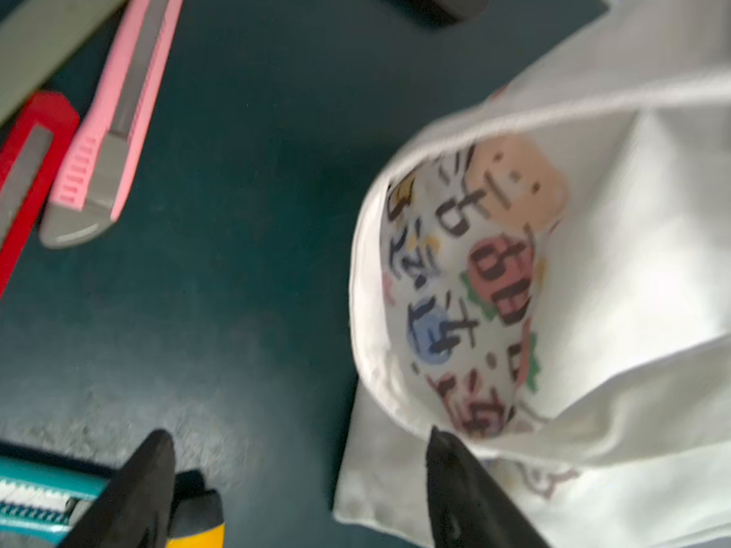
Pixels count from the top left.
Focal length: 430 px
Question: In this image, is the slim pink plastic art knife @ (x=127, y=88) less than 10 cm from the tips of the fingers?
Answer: no

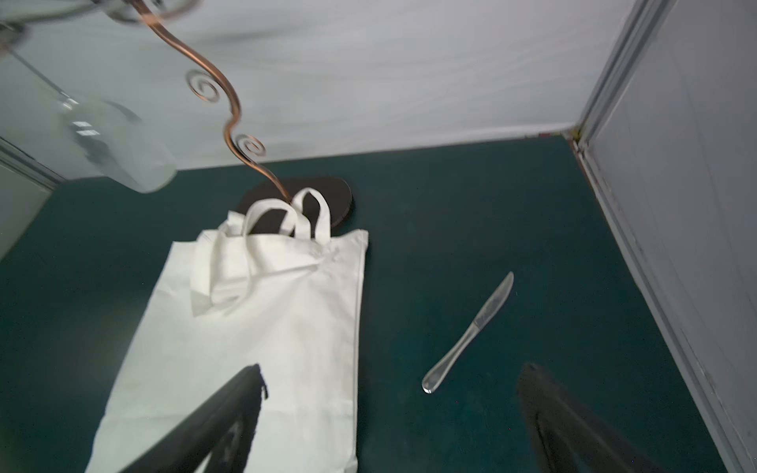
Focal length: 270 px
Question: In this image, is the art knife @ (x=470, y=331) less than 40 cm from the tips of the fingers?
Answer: yes

